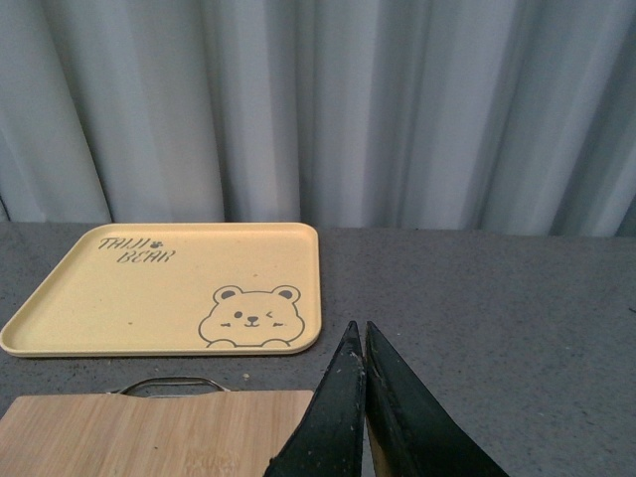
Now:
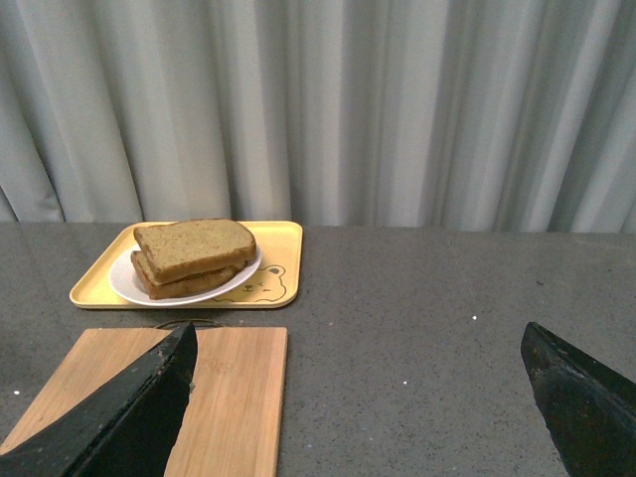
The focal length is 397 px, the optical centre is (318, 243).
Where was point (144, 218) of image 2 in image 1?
[113, 217]
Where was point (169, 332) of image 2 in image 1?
[142, 402]
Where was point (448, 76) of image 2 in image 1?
[515, 34]
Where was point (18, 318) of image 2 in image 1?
out of view
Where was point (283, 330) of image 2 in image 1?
[309, 395]
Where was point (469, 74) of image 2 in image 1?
[540, 32]
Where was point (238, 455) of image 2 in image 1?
out of view
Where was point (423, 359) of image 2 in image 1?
[512, 438]
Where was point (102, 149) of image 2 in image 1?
[52, 129]
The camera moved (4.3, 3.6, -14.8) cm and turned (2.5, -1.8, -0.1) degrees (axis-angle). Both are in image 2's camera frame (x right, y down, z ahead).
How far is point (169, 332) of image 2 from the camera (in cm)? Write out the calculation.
Same point in image 1: (142, 402)
Lens distortion: small
With the camera's turn undone = (142, 402) rotated by (-2.5, 1.8, 0.1) degrees = (153, 420)
Parallax in y = 420 - 332 = 88 px
Pixels from centre = 420 - 243 = 177 px
Depth = (focal length × move down - pixels from centre × move ahead) / parallax = (397 × 3.6 - 177 × (-14.8)) / 88 = (1429.2 - (-2619.6)) / 88 = 4048.8 / 88 = 46.0 cm
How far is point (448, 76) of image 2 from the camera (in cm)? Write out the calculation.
Same point in image 1: (515, 34)
Lens distortion: small
With the camera's turn undone = (515, 34) rotated by (-2.5, 1.8, 0.1) degrees = (527, 53)
Parallax in x = 527 - 448 = 79 px
Pixels from centre = 527 - 318 = 209 px
Depth = (focal length × move right - pixels from centre × move ahead) / parallax = (397 × 4.3 - 209 × (-14.8)) / 79 = (1707.1 - (-3093.2)) / 79 = 4800.3 / 79 = 60.8 cm
